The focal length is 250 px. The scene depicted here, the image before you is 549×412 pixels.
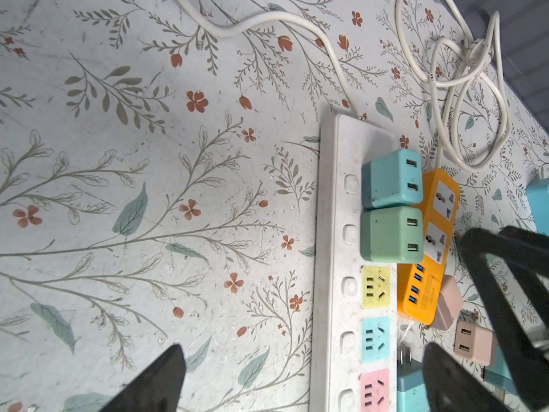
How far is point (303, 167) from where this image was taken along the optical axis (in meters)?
0.24

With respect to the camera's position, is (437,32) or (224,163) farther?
(437,32)

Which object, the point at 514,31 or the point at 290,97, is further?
the point at 514,31

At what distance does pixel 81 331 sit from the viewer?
0.551ft

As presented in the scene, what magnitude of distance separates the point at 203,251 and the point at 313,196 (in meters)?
0.11

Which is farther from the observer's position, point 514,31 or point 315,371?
point 514,31

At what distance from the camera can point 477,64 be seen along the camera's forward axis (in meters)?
0.31

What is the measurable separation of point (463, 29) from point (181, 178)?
0.47 meters

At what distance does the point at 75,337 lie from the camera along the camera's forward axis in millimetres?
167

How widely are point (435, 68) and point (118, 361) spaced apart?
0.46 m

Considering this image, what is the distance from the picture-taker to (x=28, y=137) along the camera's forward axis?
0.558ft

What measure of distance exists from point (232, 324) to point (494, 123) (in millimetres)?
493

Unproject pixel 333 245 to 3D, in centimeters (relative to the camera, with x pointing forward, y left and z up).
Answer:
(20.8, -5.0, -3.1)

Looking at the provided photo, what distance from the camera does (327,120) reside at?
0.26m

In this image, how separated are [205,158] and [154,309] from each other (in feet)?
0.35

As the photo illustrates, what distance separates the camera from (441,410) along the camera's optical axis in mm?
76

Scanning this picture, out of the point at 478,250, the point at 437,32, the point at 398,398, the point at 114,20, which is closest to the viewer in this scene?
the point at 478,250

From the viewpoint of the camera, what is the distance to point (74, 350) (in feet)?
0.54

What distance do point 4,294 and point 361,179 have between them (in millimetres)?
248

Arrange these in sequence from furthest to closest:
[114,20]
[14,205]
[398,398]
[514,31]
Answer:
[514,31]
[398,398]
[114,20]
[14,205]

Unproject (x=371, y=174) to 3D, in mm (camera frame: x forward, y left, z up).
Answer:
(214, -85, 25)

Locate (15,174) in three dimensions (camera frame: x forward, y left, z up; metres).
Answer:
(0.166, 0.149, 0.017)

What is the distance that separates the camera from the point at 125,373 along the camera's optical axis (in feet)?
0.57
